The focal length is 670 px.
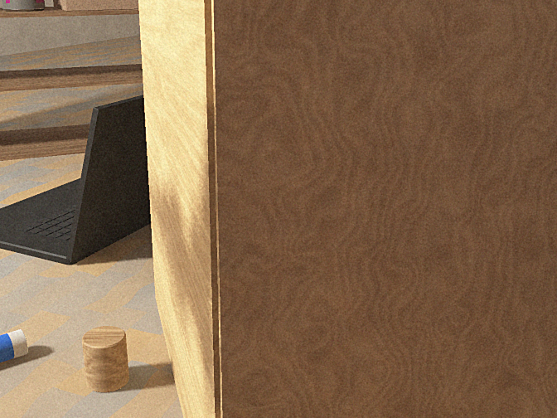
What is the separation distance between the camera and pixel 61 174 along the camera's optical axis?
1280 mm

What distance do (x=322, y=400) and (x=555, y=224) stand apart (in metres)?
0.175

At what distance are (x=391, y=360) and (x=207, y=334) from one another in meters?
0.112

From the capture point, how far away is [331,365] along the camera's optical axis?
15.74 inches

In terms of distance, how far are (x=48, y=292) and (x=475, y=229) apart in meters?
0.575

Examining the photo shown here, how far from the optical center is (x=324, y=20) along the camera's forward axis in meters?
0.332

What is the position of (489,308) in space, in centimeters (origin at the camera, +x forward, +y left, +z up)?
(41.8, -12.8, -6.0)

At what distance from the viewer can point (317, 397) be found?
0.405 metres

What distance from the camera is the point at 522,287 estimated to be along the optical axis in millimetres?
419

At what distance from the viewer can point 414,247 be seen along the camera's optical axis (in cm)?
38.9

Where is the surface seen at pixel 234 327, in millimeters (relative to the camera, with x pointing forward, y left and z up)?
(374, 24, -66)

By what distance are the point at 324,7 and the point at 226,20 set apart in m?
0.049

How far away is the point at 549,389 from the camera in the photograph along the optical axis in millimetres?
453

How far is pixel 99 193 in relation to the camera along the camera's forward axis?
0.864 metres

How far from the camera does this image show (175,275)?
551 millimetres

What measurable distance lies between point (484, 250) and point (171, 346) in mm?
338

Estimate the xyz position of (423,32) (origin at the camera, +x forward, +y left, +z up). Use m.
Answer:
(0.348, -0.074, 0.090)
